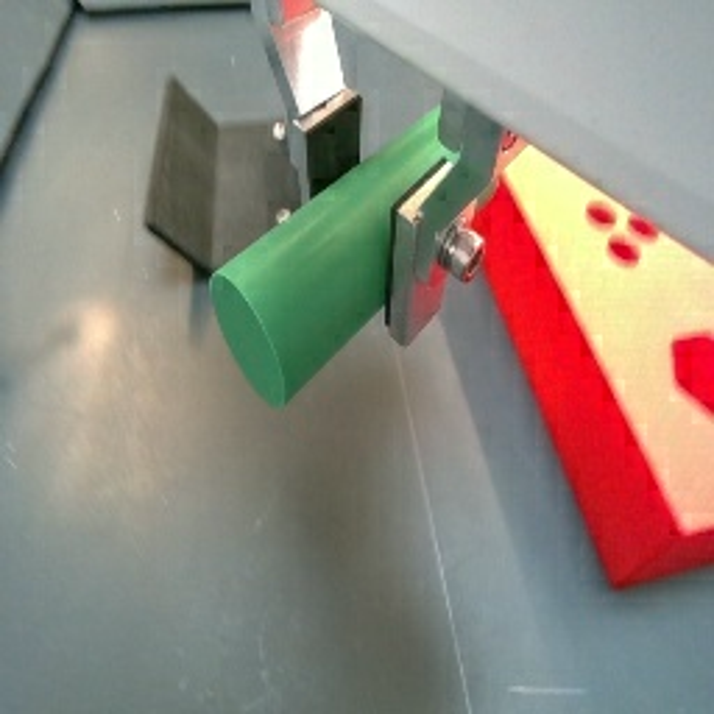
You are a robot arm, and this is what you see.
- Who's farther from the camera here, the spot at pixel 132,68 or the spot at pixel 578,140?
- the spot at pixel 132,68
